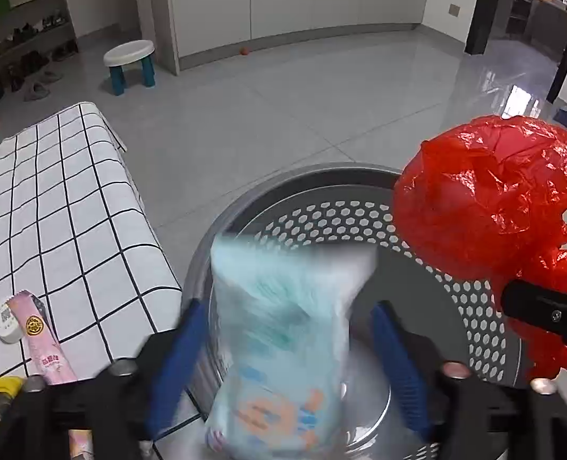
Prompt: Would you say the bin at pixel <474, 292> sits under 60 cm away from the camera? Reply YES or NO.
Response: YES

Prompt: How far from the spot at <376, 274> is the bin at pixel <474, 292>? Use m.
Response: Roughly 0.115 m

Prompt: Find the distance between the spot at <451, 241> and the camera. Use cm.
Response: Roughly 13.2 cm

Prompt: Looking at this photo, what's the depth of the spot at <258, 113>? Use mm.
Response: Roughly 1185 mm

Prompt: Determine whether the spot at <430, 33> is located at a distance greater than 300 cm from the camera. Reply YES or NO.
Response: NO

